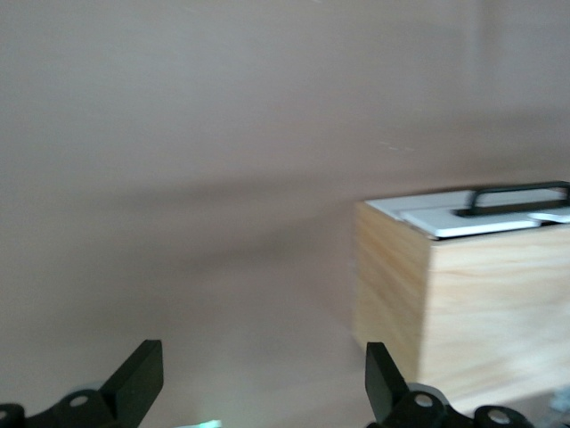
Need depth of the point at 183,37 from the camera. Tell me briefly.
16.9 inches or so.
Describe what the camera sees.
A light wooden box with a white top and a black handle sits on the right, in front of a plain greyish-beige background. Two black gripper fingers reach in from the bottom, and a small pale greenish-white item is partly visible at the lower edge between them.
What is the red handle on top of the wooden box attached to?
The handle is black, not red, and it is attached to the box's white lid.
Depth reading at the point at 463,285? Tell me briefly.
Depth: 15.6 inches.
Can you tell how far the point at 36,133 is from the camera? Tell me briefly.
Somewhere near 16.6 inches.
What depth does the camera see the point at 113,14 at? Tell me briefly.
About 15.9 inches from the camera.
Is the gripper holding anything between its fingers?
No, nothing.
